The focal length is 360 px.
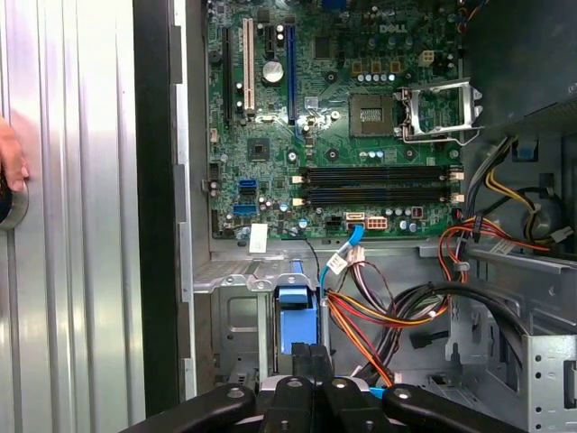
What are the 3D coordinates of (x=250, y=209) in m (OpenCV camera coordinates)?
(-0.037, -0.011, 0.343)

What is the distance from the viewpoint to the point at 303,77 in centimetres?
34.3

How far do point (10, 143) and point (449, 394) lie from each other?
484 millimetres

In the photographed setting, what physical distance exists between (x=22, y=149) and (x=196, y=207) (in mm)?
210

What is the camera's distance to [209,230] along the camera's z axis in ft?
1.129

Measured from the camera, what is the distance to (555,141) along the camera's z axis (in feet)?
1.155

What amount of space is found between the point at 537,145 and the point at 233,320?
0.352 metres

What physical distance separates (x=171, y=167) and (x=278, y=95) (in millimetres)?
186

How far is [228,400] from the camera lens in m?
0.101

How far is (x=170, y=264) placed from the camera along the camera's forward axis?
0.626ft

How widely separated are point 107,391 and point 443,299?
13.75 inches

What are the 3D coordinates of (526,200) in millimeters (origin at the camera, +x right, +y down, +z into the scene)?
(200, -17, 296)

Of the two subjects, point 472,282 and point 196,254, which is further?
point 472,282

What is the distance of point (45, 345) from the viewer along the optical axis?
0.367m

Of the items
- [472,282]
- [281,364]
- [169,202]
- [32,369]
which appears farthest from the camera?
[32,369]

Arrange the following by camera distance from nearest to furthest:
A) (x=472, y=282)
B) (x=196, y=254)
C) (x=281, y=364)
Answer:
(x=281, y=364), (x=196, y=254), (x=472, y=282)

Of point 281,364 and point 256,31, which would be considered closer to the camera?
point 281,364

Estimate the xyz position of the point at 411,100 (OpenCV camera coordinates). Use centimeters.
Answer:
(11.7, -11.4, 33.6)

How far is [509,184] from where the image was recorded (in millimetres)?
354

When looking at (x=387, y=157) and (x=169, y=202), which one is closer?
(x=169, y=202)

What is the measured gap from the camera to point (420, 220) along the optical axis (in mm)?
345

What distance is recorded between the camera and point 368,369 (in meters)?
0.292

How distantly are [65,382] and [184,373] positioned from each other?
258mm
